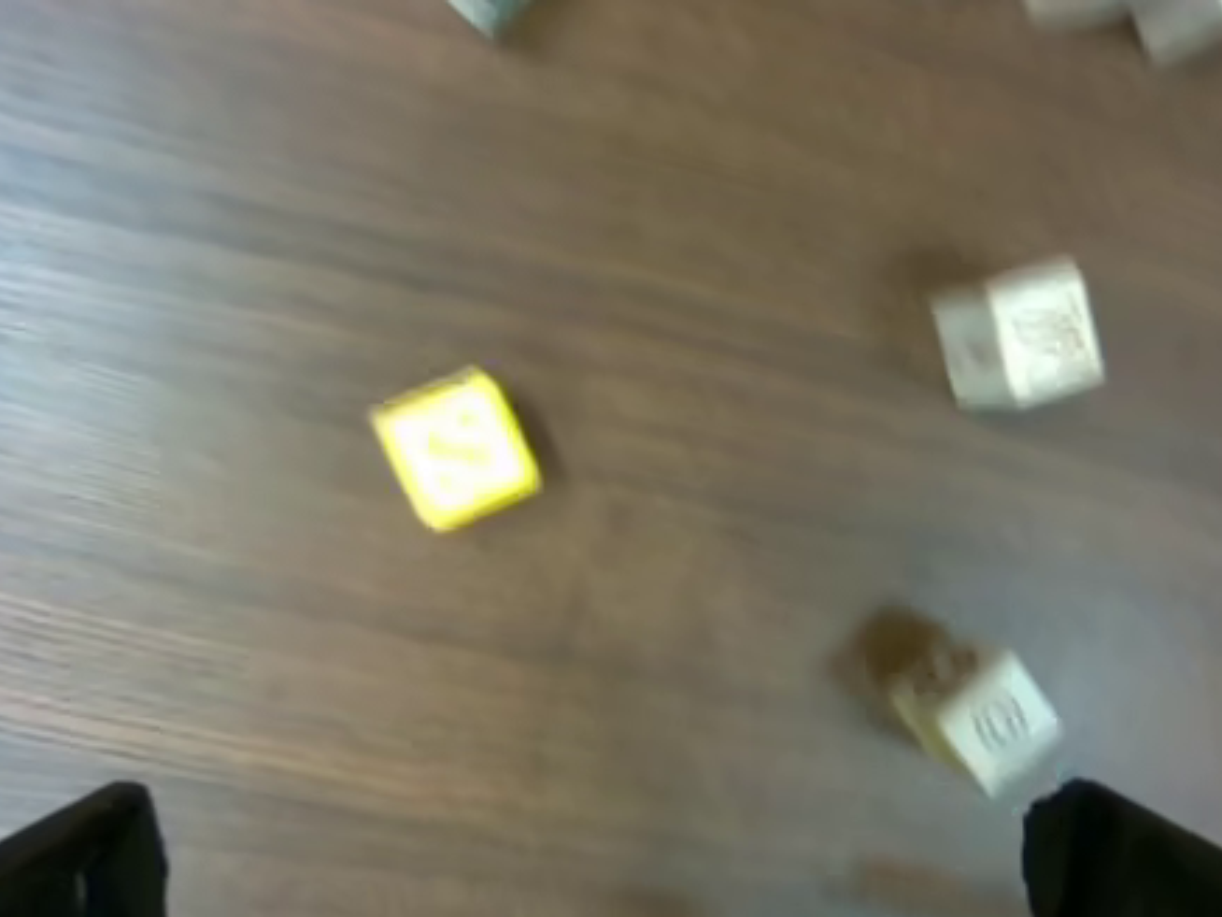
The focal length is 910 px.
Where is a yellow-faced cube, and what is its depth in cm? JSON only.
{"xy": [449, 433], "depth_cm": 22.2}
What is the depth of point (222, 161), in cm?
23.3
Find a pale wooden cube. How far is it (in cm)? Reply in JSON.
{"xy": [1015, 323], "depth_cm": 24.6}
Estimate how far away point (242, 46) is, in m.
0.232
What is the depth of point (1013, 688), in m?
0.256
